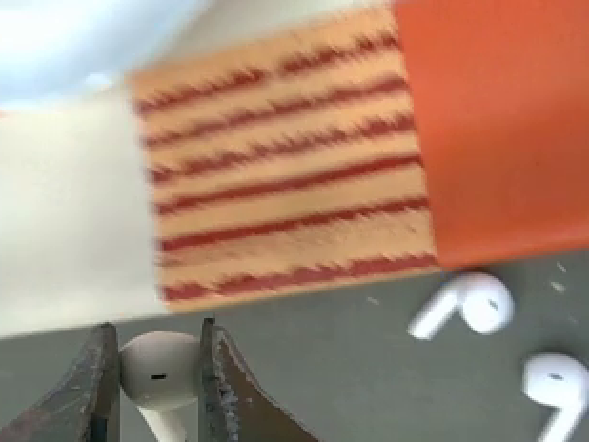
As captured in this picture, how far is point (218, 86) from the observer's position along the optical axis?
0.818ft

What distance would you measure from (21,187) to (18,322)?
0.05m

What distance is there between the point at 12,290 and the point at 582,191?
20.2cm

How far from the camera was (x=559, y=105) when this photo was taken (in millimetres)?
223

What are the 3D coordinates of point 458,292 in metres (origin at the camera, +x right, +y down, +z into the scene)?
(0.049, 0.022, 0.235)

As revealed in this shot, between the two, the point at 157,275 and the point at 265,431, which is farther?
the point at 157,275

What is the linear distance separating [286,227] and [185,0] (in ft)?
0.26

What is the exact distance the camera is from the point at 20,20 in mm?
231

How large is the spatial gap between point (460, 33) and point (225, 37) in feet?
0.24

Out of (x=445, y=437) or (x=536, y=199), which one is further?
(x=445, y=437)

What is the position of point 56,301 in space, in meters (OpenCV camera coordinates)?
(-0.091, 0.031, 0.275)

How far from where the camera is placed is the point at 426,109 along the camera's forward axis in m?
0.23

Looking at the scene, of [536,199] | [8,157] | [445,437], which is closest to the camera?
[536,199]

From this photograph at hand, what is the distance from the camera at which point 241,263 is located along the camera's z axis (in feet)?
0.81

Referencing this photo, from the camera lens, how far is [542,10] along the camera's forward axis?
223mm

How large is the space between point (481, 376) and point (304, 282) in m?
0.06

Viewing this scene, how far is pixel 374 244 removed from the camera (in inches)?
9.19

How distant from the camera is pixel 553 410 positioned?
0.782 feet

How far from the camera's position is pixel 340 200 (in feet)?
0.79

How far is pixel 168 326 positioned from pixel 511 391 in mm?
117

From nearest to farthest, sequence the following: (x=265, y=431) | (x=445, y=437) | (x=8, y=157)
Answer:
(x=265, y=431), (x=445, y=437), (x=8, y=157)

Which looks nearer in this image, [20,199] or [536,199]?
[536,199]

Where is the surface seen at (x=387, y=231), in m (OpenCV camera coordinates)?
(0.027, 0.003, 0.233)
